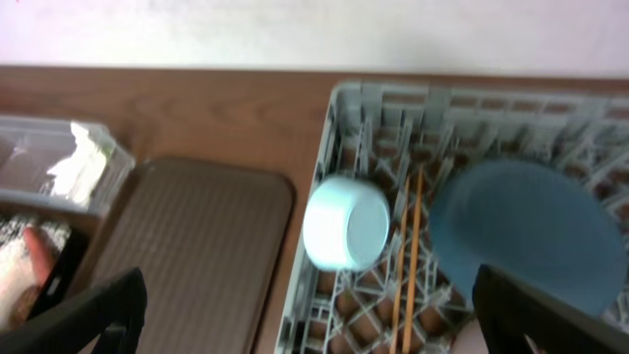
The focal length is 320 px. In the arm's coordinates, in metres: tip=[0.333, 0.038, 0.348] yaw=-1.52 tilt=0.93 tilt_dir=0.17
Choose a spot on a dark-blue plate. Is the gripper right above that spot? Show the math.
Dark-blue plate: at (527, 231)
Where the gripper would land: (356, 332)
Offset right in the picture: about 0.189 m
Offset up in the picture: about 0.093 m
Picture right, in the arm's axes = (cos(yaw), sin(yaw)) = (cos(-1.52), sin(-1.52)) = (0.051, -0.999)
Picture up, in the arm's axes = (-sin(yaw), cos(yaw)) = (0.999, 0.051)
Move = offset right * picture right + offset up * picture up = 0.189 * (0.051, -0.999) + 0.093 * (0.999, 0.051) = (0.103, -0.184) m
Goal = tip + move = (0.333, 0.038) + (0.103, -0.184) = (0.436, -0.146) m
Distance to move = sqrt(0.103^2 + (-0.184)^2) = 0.211 m
Lined up (within 0.02 m)? 0.211 >= 0.02, so no
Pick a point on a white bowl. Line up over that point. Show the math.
White bowl: at (346, 221)
Where the gripper would land: (356, 332)
Offset right in the picture: about -0.001 m
Offset up in the picture: about 0.105 m
Picture right, in the arm's axes = (cos(yaw), sin(yaw)) = (cos(-1.52), sin(-1.52)) = (0.051, -0.999)
Picture up, in the arm's axes = (-sin(yaw), cos(yaw)) = (0.999, 0.051)
Move = offset right * picture right + offset up * picture up = -0.001 * (0.051, -0.999) + 0.105 * (0.999, 0.051) = (0.105, 0.006) m
Goal = tip + move = (0.333, 0.038) + (0.105, 0.006) = (0.438, 0.044) m
Distance to move = sqrt(0.105^2 + 0.006^2) = 0.105 m
Lined up to begin with (within 0.02 m)? 0.105 >= 0.02, so no
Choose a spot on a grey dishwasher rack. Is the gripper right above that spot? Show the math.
Grey dishwasher rack: at (370, 106)
Where the gripper would land: (356, 332)
Offset right in the picture: about 0.041 m
Offset up in the picture: about 0.312 m
Picture right, in the arm's axes = (cos(yaw), sin(yaw)) = (cos(-1.52), sin(-1.52)) = (0.051, -0.999)
Picture up, in the arm's axes = (-sin(yaw), cos(yaw)) = (0.999, 0.051)
Move = offset right * picture right + offset up * picture up = 0.041 * (0.051, -0.999) + 0.312 * (0.999, 0.051) = (0.314, -0.025) m
Goal = tip + move = (0.333, 0.038) + (0.314, -0.025) = (0.647, 0.013) m
Distance to move = sqrt(0.314^2 + (-0.025)^2) = 0.315 m
Lined up (within 0.02 m)? 0.315 >= 0.02, so no
